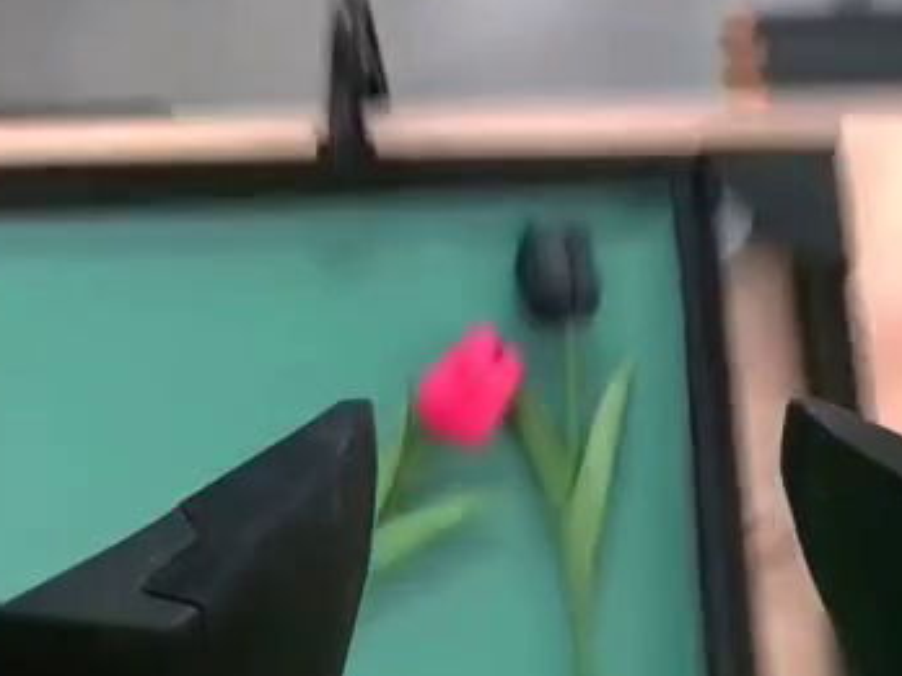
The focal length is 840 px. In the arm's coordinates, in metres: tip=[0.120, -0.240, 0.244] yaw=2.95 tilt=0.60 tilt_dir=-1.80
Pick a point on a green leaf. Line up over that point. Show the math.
Green leaf: pixel (587, 511)
Going straight down, the gripper lands at: (529, 474)
Error right in the picture ≈ 0.023 m
Error up in the picture ≈ -0.015 m
Picture right, in the arm's axes = (cos(yaw), sin(yaw)) = (cos(2.95), sin(2.95)) = (-0.982, 0.190)
Picture up, in the arm's axes = (-sin(yaw), cos(yaw)) = (-0.190, -0.982)
Move = error right * picture right + error up * picture up = 0.023 * (-0.982, 0.190) + (-0.015) * (-0.190, -0.982) = (-0.020, 0.019) m
New position = tip + move = (0.120, -0.240) + (-0.020, 0.019) = (0.100, -0.221) m
Length of the move = sqrt((-0.020)^2 + 0.019^2) = 0.028 m
Lined up already (within 0.02 m)? 0.028 >= 0.02, so no
